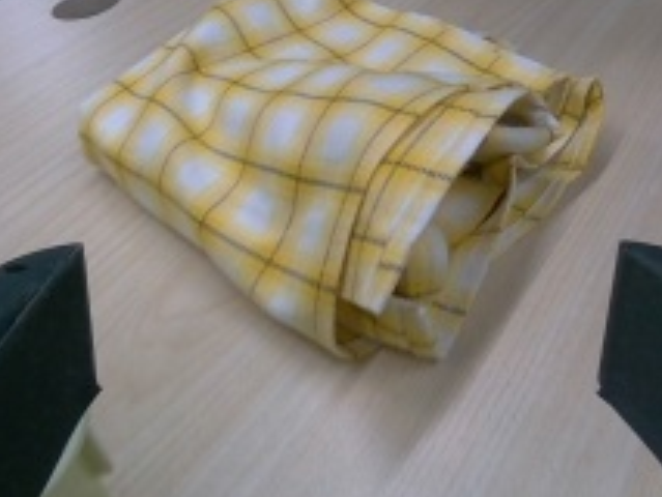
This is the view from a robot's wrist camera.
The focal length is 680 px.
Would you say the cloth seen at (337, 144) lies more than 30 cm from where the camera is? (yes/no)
no
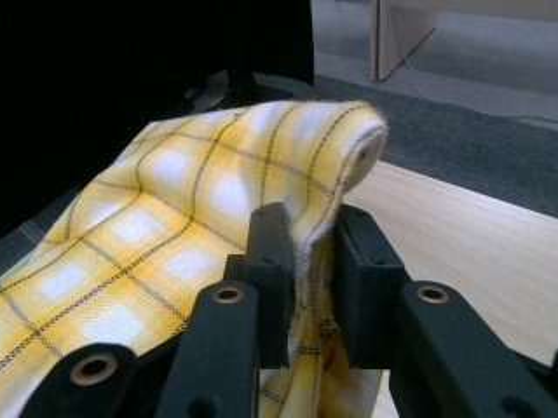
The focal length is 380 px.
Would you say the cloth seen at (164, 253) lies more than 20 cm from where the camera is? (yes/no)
no
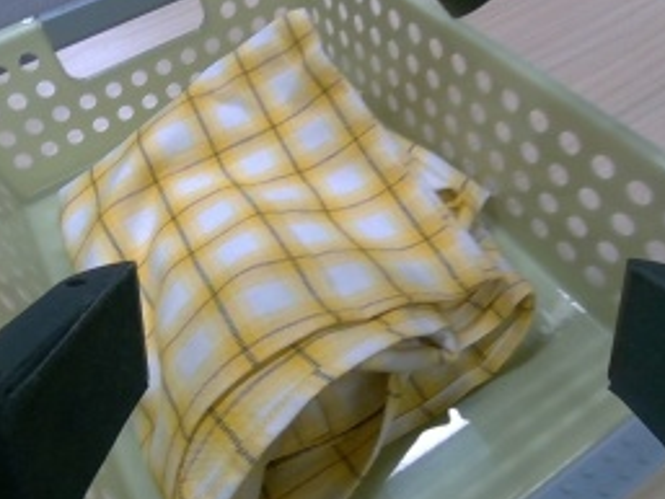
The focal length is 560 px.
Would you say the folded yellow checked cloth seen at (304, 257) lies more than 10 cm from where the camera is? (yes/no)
yes
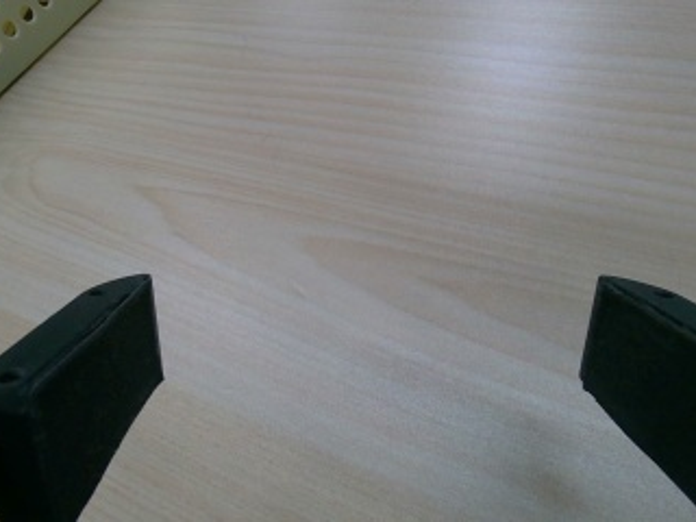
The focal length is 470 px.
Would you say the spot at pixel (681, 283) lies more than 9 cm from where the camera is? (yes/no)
yes
